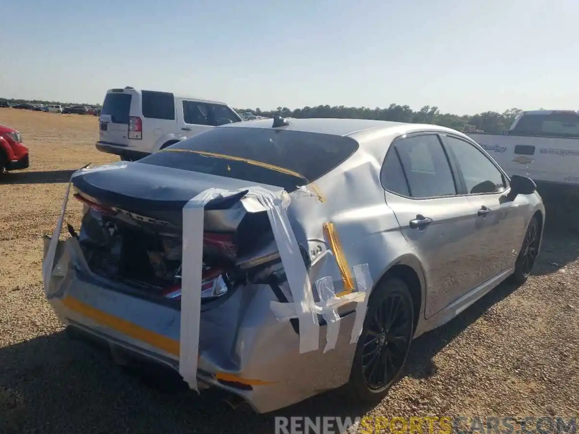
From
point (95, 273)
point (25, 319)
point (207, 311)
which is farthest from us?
point (25, 319)

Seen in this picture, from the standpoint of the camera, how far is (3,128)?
10235 mm

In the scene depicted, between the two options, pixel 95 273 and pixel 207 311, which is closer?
pixel 207 311

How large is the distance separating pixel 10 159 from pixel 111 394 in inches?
343

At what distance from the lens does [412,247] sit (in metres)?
3.17

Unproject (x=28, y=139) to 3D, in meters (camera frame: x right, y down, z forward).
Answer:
(-11.65, -3.47, 22.87)

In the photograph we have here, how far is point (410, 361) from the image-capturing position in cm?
377

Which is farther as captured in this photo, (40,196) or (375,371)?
(40,196)

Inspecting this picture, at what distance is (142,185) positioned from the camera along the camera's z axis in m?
2.65

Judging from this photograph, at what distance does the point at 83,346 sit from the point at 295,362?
1.89 m

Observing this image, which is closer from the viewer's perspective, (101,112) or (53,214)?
(53,214)

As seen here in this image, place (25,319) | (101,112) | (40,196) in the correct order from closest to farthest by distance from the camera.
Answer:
1. (25,319)
2. (40,196)
3. (101,112)

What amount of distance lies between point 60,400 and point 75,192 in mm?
1213

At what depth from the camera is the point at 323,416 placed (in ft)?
9.86

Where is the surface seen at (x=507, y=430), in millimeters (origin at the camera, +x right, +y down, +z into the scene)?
(1298, 1275, 3073)

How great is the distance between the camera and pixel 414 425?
303 centimetres

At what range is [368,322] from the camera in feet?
9.37

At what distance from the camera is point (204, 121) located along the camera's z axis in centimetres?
1314

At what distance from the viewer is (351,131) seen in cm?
352

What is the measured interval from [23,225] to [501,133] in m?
7.63

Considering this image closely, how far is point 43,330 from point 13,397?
90 cm

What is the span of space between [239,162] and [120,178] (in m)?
0.71

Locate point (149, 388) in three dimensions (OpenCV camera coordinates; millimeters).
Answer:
(-850, 1044, 3116)
